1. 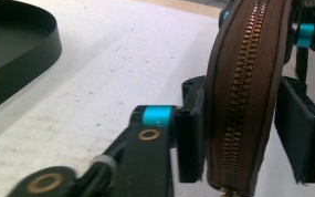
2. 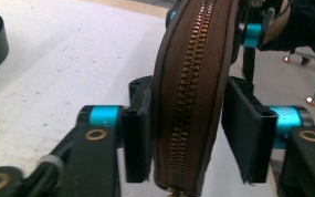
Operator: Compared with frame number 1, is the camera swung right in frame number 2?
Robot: yes
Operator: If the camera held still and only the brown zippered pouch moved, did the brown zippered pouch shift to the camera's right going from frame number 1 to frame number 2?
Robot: no
